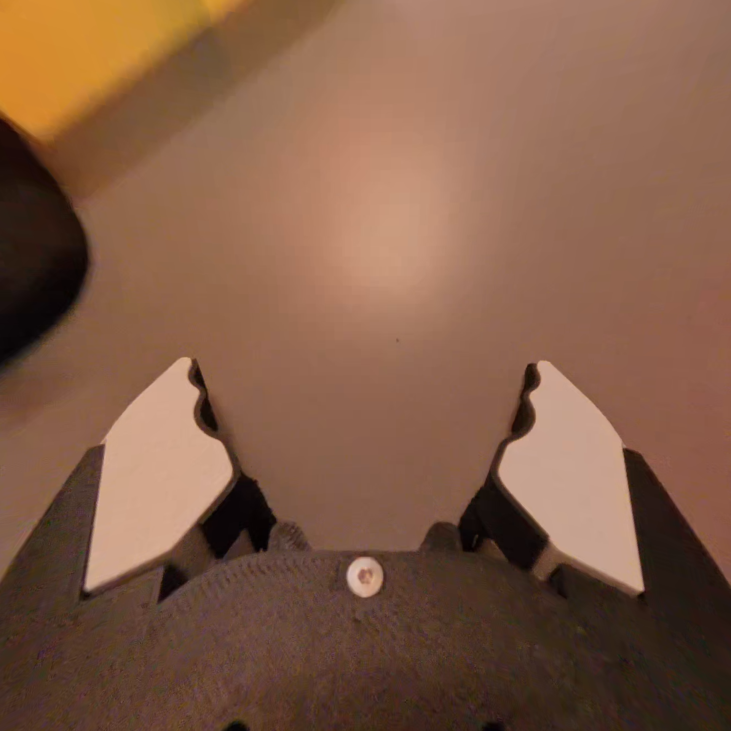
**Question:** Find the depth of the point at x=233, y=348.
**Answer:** 149 mm

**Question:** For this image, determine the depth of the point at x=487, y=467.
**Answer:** 130 mm

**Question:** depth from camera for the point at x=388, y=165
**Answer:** 168 mm

